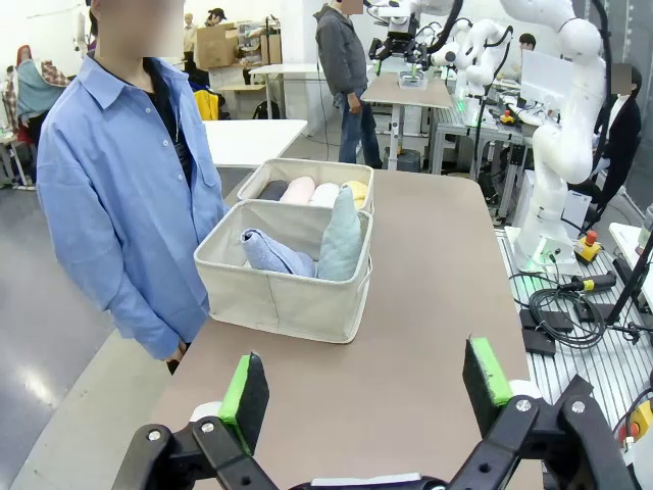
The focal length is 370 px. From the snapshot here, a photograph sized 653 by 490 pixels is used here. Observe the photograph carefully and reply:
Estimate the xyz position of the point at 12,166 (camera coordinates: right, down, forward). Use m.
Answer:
(-4.040, -1.072, 3.459)

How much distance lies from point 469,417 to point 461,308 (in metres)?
0.237

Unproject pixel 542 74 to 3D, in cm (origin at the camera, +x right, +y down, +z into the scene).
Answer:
(140.7, -114.0, 191.8)

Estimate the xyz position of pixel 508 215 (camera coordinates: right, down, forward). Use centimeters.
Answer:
(139.8, -25.9, 257.9)

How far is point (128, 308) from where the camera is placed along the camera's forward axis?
71.7 cm

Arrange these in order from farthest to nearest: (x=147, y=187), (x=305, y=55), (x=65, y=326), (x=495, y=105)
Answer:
(x=305, y=55) > (x=495, y=105) > (x=65, y=326) > (x=147, y=187)

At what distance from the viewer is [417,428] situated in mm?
488

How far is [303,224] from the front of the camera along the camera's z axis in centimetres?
75.3

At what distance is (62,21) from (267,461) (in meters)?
5.100

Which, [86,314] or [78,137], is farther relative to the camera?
[86,314]

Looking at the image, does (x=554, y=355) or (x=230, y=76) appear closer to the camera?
(x=554, y=355)

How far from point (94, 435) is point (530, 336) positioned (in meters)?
1.670

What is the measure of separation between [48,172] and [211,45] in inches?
151.70

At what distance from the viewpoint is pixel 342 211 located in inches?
25.82

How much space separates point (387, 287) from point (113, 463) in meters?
1.321

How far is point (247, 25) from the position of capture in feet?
12.011

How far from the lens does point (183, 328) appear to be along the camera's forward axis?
0.848 m

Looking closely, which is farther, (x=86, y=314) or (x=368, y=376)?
(x=86, y=314)

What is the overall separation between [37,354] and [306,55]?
3504 mm

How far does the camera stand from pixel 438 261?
2.631ft

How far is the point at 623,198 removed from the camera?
9.125ft

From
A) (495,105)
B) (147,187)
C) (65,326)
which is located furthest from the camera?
(495,105)

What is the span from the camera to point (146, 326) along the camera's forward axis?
76.1 centimetres
